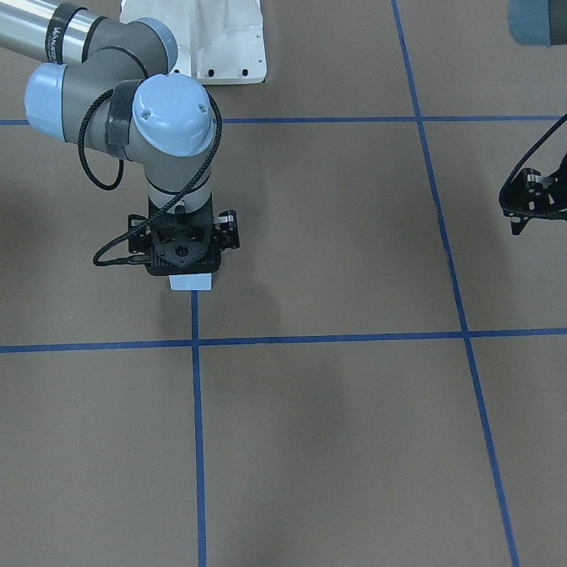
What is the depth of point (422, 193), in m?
0.964
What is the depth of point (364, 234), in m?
0.924
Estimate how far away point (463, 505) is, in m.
0.754
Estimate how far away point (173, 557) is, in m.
0.719
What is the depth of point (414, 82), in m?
1.059
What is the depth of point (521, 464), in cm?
78.2
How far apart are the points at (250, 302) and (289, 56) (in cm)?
49.9
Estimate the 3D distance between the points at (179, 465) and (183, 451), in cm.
1.9
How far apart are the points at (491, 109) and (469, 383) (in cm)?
51.7
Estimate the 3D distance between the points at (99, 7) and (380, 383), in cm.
85.5
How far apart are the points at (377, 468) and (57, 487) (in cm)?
42.4
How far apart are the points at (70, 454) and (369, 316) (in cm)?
46.7
